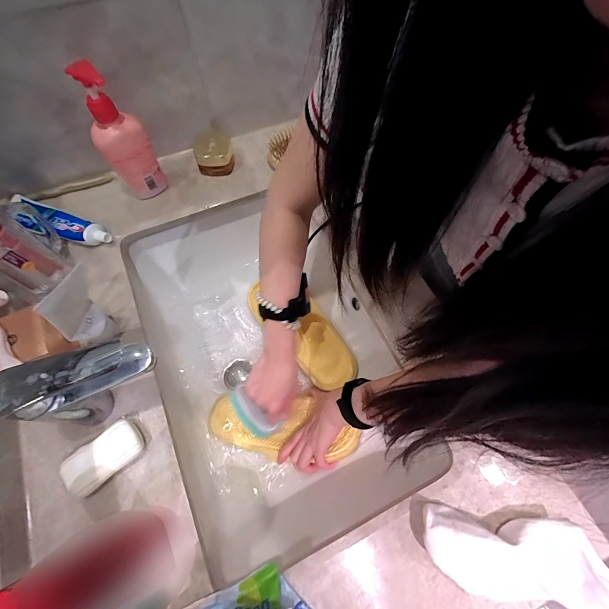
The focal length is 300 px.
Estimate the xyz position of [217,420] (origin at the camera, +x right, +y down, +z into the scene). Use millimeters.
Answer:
(-148, 198, 510)

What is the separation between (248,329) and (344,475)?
30.6cm

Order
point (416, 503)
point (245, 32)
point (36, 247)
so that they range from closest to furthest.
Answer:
1. point (416, 503)
2. point (36, 247)
3. point (245, 32)

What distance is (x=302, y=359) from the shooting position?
0.54m

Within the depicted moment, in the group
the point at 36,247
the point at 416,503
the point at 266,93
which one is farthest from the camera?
the point at 266,93

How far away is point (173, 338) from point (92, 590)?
1.171 feet

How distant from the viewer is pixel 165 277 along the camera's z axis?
57.5 cm

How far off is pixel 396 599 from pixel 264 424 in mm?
256

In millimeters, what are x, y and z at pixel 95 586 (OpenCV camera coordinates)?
(-204, 276, 292)

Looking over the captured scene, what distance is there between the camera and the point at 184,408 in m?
0.52

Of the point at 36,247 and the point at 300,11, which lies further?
the point at 300,11

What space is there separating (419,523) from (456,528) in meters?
0.04

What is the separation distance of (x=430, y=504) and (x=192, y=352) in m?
0.45

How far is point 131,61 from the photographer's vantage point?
0.42 m

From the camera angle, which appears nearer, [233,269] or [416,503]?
[416,503]

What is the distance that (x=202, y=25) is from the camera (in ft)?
1.36

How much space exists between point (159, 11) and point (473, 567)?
0.74 m

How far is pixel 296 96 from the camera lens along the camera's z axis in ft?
1.84

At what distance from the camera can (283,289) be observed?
1.308ft

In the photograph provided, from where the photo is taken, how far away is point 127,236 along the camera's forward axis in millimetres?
491

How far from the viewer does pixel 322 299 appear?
557 mm

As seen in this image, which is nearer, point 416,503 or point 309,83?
point 416,503

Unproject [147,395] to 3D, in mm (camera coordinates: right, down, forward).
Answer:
(-205, 118, 389)
